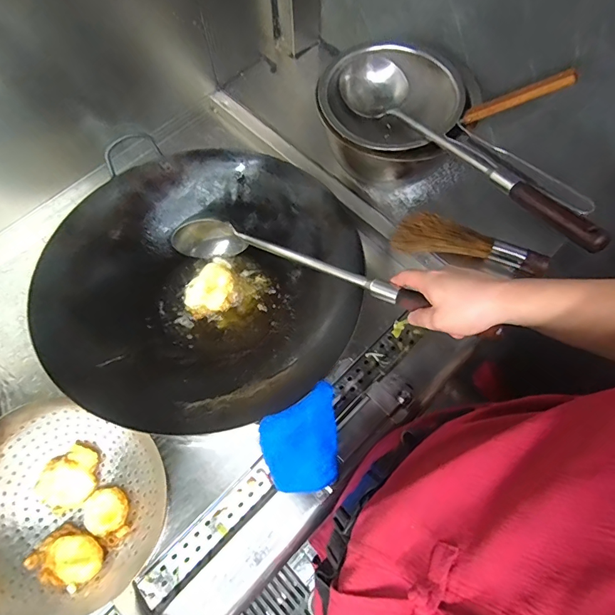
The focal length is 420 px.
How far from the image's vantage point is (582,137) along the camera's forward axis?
31.07 inches

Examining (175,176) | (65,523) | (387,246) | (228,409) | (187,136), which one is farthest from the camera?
(187,136)

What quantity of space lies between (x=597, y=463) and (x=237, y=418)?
1.370 feet

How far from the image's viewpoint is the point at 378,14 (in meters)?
0.886

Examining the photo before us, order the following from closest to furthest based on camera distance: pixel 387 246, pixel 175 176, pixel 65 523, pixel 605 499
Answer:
pixel 605 499 < pixel 65 523 < pixel 175 176 < pixel 387 246

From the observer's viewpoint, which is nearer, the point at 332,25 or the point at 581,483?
the point at 581,483

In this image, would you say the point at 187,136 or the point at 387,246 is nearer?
the point at 387,246

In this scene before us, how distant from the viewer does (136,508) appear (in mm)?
663

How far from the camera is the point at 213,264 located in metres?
0.789

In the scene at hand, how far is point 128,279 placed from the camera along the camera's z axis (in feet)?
2.433

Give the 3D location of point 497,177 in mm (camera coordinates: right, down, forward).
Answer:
(269, -184, 600)

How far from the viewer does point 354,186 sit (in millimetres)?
877

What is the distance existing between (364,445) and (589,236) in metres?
0.408

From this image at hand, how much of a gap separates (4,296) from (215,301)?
1.457ft

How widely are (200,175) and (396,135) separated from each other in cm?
38.4

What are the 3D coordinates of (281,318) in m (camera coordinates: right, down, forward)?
(-0.045, 0.019, 0.739)

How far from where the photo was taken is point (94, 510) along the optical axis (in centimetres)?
65.9

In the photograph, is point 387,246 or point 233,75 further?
point 233,75

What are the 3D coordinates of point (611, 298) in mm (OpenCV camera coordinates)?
(287, -9, 400)

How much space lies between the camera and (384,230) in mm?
863

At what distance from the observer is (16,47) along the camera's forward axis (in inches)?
40.60

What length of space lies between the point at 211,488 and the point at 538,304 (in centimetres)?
55.9

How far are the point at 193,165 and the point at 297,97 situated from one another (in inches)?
15.33
